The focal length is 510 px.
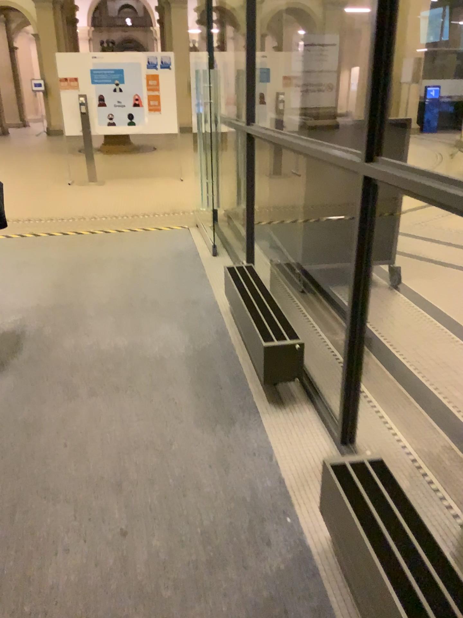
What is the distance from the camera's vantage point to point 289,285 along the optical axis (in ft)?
10.9

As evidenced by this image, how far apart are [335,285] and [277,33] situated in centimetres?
238

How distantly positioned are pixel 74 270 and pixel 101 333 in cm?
131

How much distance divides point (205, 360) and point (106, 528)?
1217 millimetres

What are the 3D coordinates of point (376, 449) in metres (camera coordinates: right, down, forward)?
(0.62, 0.62, 2.17)

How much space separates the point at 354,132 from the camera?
163 inches

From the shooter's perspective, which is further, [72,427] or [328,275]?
[328,275]

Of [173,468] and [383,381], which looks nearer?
[173,468]

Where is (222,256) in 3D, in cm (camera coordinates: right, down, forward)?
(-8, -41, 450)

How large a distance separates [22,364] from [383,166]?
2.19 m

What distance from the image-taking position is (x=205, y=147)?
4.42 meters

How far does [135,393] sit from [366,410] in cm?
112

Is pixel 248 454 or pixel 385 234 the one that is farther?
pixel 248 454

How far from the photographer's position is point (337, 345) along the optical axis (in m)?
2.50

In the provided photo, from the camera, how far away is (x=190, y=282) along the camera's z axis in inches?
156

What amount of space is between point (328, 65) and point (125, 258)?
2.48m

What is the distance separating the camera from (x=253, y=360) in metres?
2.79

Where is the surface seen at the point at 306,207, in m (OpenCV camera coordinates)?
(0.55, -0.69, 3.70)

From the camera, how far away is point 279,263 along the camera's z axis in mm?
3676

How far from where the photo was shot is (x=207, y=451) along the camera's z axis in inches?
83.0

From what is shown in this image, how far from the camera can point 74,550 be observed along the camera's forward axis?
165cm

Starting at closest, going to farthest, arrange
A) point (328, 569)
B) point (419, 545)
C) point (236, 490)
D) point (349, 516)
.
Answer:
1. point (419, 545)
2. point (349, 516)
3. point (328, 569)
4. point (236, 490)

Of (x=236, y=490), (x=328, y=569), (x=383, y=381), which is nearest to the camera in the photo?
(x=328, y=569)
